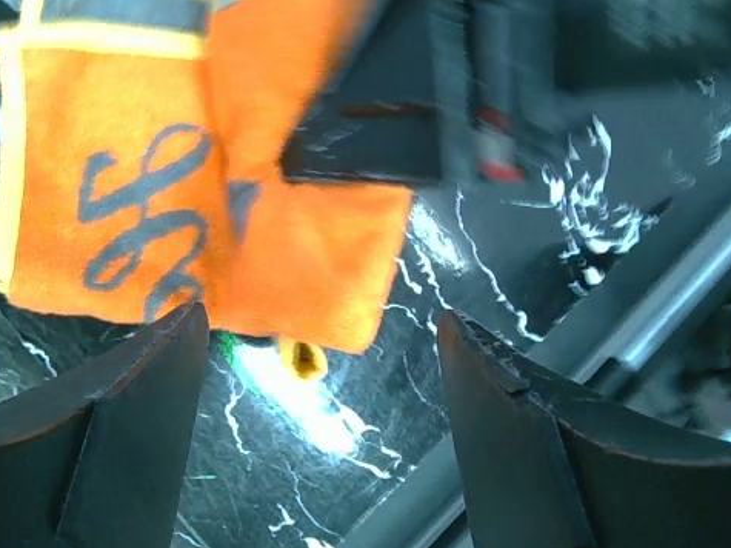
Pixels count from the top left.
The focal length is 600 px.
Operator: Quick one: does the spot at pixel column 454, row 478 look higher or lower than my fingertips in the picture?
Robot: lower
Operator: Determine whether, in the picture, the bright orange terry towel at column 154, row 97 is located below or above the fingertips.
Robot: above
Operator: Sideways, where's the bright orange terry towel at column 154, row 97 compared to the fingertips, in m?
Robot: 0.067 metres to the left
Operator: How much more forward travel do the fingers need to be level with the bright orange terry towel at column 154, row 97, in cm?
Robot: 11.3 centimetres
